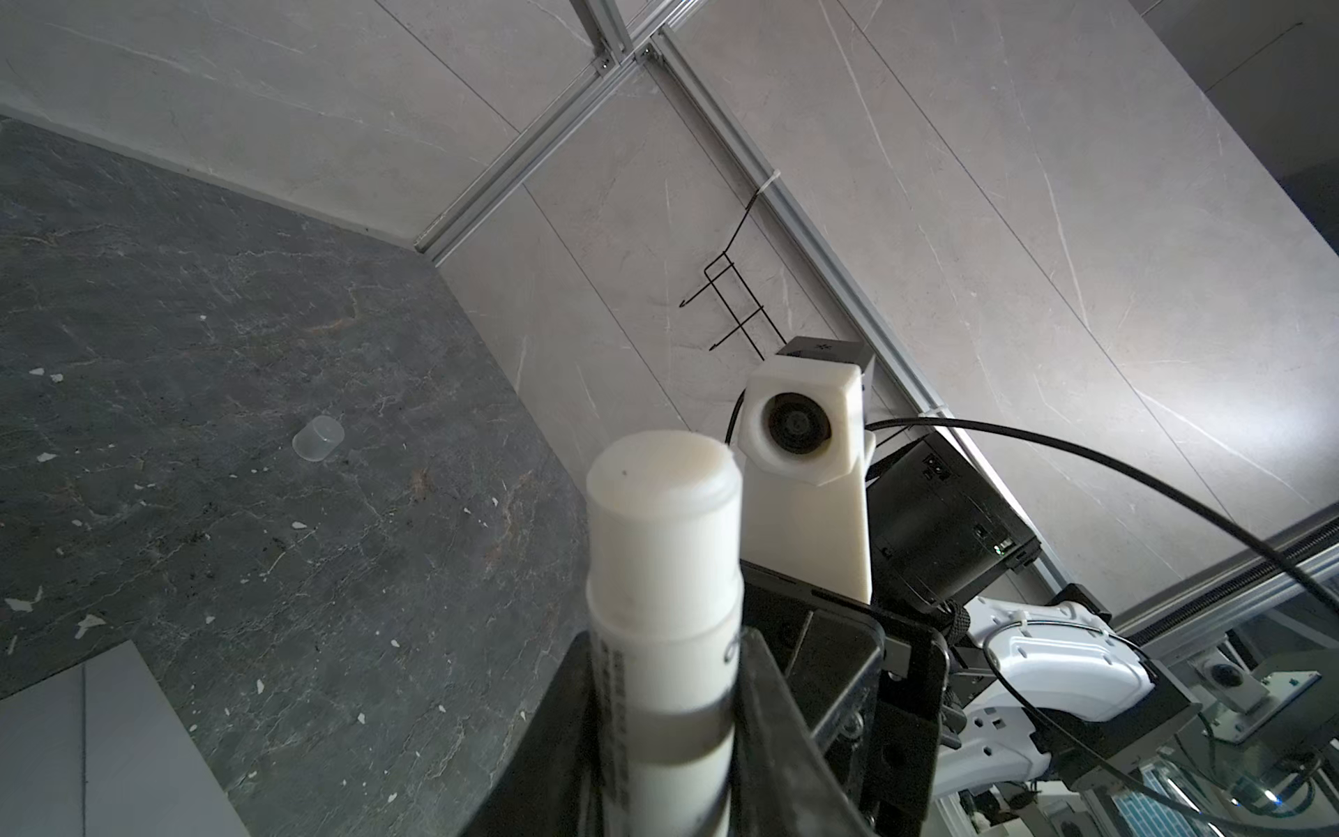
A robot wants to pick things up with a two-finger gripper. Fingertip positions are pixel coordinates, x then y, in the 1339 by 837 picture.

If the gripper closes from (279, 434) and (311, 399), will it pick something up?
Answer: No

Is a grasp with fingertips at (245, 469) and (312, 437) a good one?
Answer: No

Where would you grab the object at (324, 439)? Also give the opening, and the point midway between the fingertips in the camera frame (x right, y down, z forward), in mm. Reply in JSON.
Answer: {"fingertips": [[289, 421], [342, 460]], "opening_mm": 47, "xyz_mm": [-286, 34, 378]}

